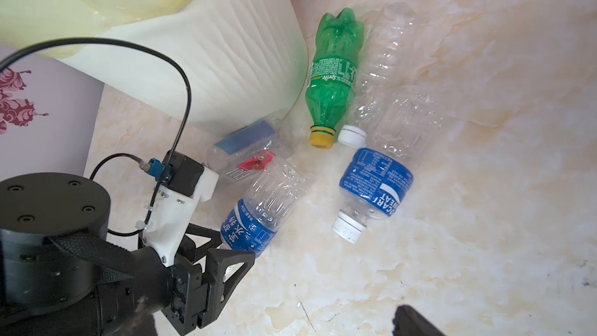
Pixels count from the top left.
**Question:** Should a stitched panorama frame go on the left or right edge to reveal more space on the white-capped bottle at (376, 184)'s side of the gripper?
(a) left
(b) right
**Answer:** b

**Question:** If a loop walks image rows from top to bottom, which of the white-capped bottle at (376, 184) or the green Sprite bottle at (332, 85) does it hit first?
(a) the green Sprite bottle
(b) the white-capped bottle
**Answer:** a

